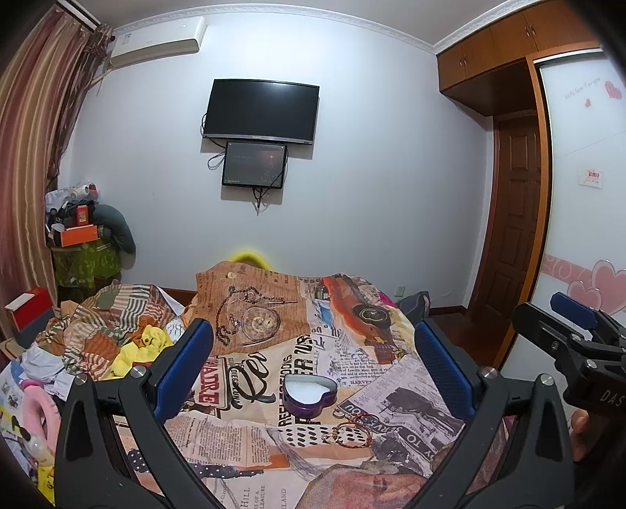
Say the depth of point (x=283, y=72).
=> About 134.1 centimeters.
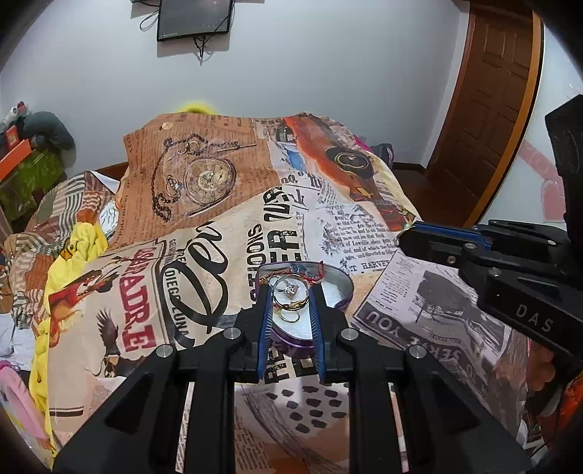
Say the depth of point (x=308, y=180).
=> About 44.1 centimeters.
